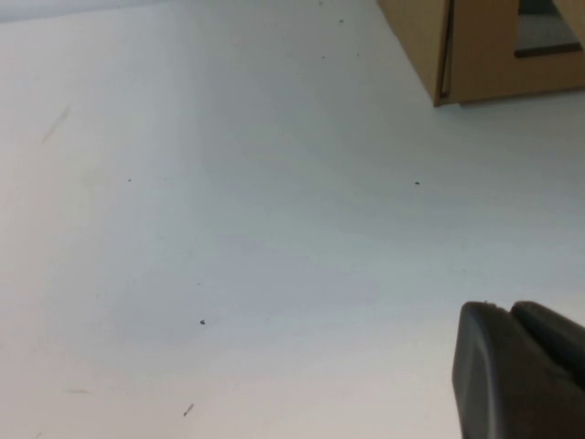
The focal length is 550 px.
1. From where the camera sits, does the spot at pixel 22,121 lie nearer than the spot at pixel 203,193? Reply YES or NO.
NO
2. Hey, which is nearer the camera, the spot at pixel 306,198 or the spot at pixel 407,322? Tell me briefly.
It's the spot at pixel 407,322.
3. Looking at this photo, what's the depth of the spot at pixel 347,179? Tell me briefly.
That's 39.0 cm.
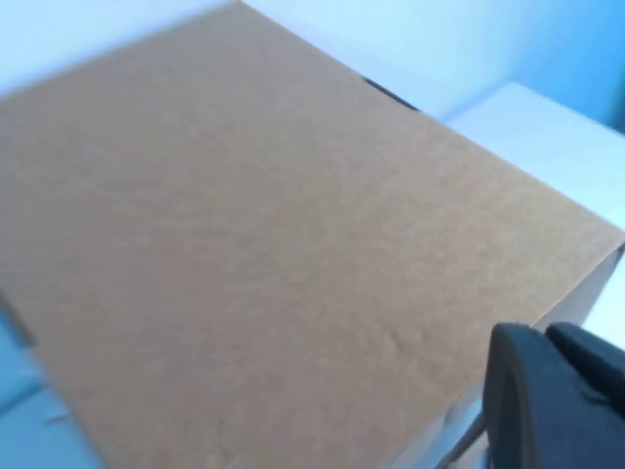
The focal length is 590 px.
4. From where the camera sits, does the spot at pixel 262,397 lie nearer than the spot at pixel 570,216? Reply YES or NO.
YES
5. Hey, which is nearer the camera, the spot at pixel 44,184 or the spot at pixel 547,304? Tell me briefly.
It's the spot at pixel 547,304.
6. Looking at this photo, what's the depth of the spot at pixel 194,179? Tell me briefly.
That's 33.9 cm.
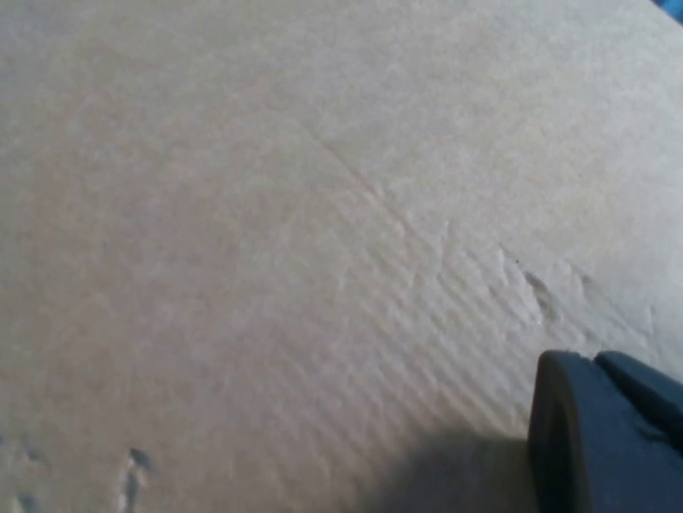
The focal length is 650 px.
7. From where the camera sits, does the spot at pixel 477,210 lie nearer than the spot at pixel 31,273? Reply YES or NO.
NO
8. Hey, which is nearer the camera, the spot at pixel 415,120 or the spot at pixel 664,418? Tell me briefly.
It's the spot at pixel 664,418.
9. Looking at this photo, what's the depth of the spot at pixel 161,50? Tell me briefly.
That's 14.2 cm.
